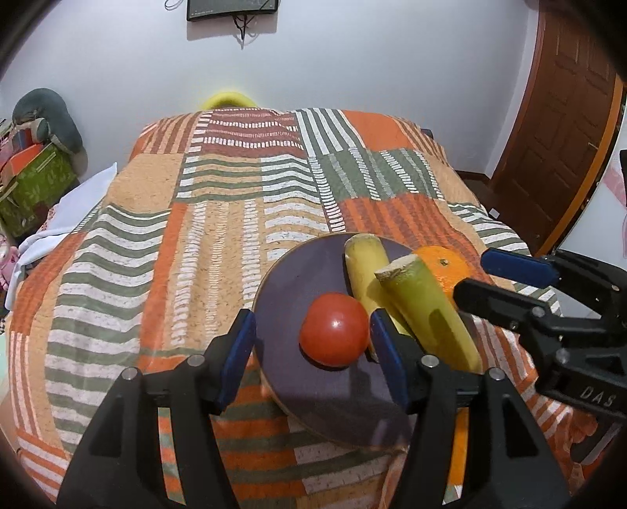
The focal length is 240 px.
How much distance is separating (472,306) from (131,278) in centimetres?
27.2

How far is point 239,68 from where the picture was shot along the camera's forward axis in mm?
836

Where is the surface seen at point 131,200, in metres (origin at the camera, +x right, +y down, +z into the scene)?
(-0.240, -0.068, 0.243)

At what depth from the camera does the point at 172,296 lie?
176 millimetres

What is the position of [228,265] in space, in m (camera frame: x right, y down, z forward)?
(-0.081, 0.012, 0.216)

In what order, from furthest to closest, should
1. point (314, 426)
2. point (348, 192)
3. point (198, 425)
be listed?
point (348, 192) > point (314, 426) > point (198, 425)

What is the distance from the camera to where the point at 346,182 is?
32.4 centimetres

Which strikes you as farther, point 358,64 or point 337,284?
point 358,64

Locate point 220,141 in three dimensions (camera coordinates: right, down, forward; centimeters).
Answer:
(-15.3, -17.9, 34.1)

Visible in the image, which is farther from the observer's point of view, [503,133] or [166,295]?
[503,133]

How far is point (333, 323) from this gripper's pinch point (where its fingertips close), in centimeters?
1.8

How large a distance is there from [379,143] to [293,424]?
0.435 metres

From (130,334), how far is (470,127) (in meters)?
2.022

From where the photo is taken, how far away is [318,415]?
12.8 centimetres

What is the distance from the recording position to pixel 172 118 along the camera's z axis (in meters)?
0.387

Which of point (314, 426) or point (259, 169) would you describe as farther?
point (259, 169)

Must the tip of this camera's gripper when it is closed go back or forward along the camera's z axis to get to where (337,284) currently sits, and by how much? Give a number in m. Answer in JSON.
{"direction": "forward", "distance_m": 0.075}

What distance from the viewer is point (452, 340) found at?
13.4 cm

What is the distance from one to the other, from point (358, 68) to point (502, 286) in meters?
1.221

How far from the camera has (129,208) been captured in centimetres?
23.4

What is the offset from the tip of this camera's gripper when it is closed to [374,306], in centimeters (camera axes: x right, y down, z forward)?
(4.4, 0.4, 3.7)

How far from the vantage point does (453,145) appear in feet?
4.744

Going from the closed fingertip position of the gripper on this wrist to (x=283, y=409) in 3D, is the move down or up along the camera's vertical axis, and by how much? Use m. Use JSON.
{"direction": "down", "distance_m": 0.061}

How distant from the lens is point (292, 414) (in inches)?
4.82

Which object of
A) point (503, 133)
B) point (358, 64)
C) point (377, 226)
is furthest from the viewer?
point (503, 133)

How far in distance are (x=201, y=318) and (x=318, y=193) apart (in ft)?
0.717

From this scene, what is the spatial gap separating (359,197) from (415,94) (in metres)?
1.294
